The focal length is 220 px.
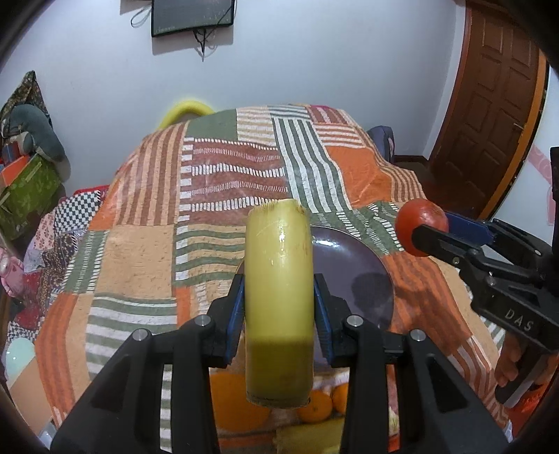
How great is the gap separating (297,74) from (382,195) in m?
1.013

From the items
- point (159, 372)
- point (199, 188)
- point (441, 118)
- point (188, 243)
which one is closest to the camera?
point (159, 372)

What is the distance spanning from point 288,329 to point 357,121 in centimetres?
159.4

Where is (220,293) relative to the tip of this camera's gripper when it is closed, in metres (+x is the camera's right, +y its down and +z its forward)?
(-0.070, 0.046, 0.108)

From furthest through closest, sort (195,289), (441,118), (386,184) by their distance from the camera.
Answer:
(441,118) > (386,184) > (195,289)

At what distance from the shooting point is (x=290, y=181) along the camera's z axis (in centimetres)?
39.5

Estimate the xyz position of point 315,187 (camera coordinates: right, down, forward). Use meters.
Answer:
(0.067, -0.072, 0.393)

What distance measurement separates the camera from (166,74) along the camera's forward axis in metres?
0.779

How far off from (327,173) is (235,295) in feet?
1.141

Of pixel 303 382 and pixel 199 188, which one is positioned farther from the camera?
pixel 199 188

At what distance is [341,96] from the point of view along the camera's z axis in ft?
3.865

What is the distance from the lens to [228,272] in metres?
0.264

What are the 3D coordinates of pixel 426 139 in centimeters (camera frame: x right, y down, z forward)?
(149.8, -87.4, 168.7)

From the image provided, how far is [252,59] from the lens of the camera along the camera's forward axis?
2.872ft

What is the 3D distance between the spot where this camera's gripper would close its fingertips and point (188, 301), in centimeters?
16.7

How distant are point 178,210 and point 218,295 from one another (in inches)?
6.68

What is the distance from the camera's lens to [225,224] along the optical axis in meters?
0.326

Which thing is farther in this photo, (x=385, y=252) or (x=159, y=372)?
(x=385, y=252)

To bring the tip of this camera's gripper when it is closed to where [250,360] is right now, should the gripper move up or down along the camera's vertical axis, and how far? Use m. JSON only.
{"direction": "down", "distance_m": 0.029}

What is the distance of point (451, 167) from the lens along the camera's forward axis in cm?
150.7

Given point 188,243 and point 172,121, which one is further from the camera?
point 172,121

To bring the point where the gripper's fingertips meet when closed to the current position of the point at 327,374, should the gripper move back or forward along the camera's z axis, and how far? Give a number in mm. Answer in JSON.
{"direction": "forward", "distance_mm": 43}

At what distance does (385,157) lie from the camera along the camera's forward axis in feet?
4.204

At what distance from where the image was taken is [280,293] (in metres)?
0.093

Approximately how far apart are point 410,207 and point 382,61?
1533 millimetres

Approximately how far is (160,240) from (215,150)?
19.1cm

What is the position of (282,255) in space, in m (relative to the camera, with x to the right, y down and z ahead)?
(0.001, 0.014, 0.100)
